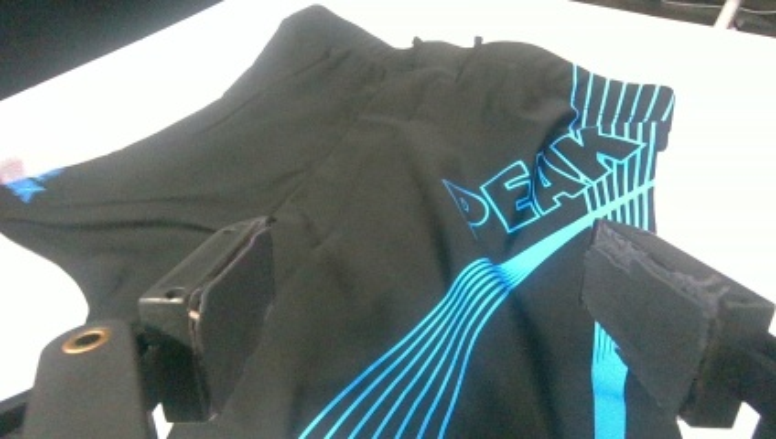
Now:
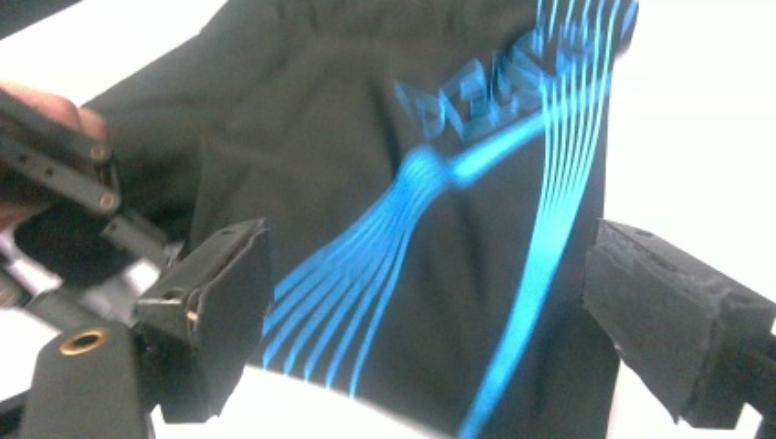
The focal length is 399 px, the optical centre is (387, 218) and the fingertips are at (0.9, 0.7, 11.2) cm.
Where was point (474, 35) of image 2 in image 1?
[513, 126]
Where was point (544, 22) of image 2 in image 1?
[578, 118]
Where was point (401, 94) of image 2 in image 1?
[446, 186]
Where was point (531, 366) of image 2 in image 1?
out of view
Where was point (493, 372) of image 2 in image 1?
out of view
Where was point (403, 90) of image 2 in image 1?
[447, 183]
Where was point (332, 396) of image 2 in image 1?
out of view
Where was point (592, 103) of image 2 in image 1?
[636, 196]
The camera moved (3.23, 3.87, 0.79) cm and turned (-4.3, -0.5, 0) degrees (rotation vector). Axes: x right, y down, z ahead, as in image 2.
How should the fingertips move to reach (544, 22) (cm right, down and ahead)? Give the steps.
Match in image 1: (578, 118)
Lens distortion: small
Corrected for the turn = (578, 118) rotated by (4.3, 0.5, 0) degrees = (587, 85)
Shift in y = 85 - 22 = 63 px
Pixels from centre = 85 - 218 = -133 px
Depth = (focal length * move down - pixels from centre * move ahead) / shift = (399 * 3.87 - (-133) * 0.79) / 63 = (1544.13 - (-105.07)) / 63 = 1649.2 / 63 = 26.2 cm
Right of the camera = (x - centre x) * depth / focal length = (544 - 387) * 26.2 / 399 = 10.3 cm
Down from the camera = (y - centre y) * depth / focal length = (22 - 218) * 26.2 / 399 = -12.9 cm
Offset = (right, down, depth) - fingertips = (10.3, -12.9, 26.2) - (0.9, 0.7, 11.2) = (9.4, -13.6, 15.0) cm
Would closing now pinch that exact spot? no
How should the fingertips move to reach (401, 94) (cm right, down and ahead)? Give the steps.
Match in image 1: (446, 186)
Lens distortion: small
Corrected for the turn = (446, 186) rotated by (4.3, 0.5, 0) degrees = (450, 156)
Shift in y = 156 - 94 = 62 px
Pixels from centre = 156 - 218 = -62 px
Depth = (focal length * move down - pixels from centre * move ahead) / shift = (399 * 3.87 - (-62) * 0.79) / 62 = (1544.13 - (-48.98)) / 62 = 1593.11 / 62 = 25.7 cm
Right of the camera = (x - centre x) * depth / focal length = (401 - 387) * 25.7 / 399 = 0.9 cm
Down from the camera = (y - centre y) * depth / focal length = (94 - 218) * 25.7 / 399 = -8.0 cm
Offset = (right, down, depth) - fingertips = (0.9, -8.0, 25.7) - (0.9, 0.7, 11.2) = (0.0, -8.7, 14.5) cm
Would closing now pinch that exact spot? no
